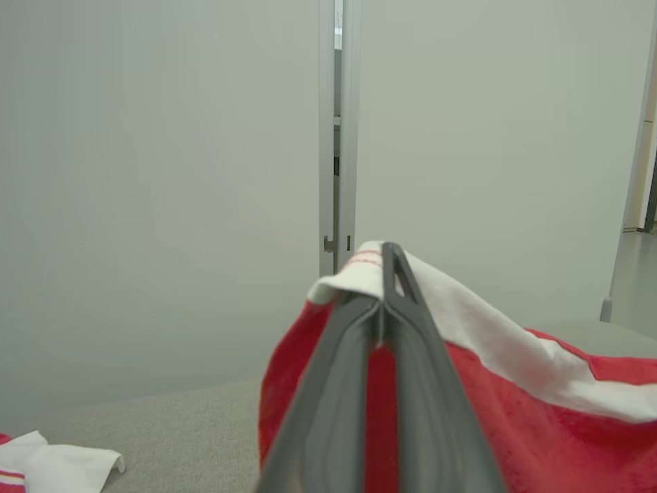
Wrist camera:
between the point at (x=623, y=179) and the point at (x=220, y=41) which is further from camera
point at (x=623, y=179)
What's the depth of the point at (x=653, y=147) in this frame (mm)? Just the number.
2997
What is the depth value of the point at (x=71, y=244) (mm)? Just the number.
627
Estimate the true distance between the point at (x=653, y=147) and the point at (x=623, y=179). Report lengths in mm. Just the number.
3325
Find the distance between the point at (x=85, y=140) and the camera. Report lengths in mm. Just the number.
596
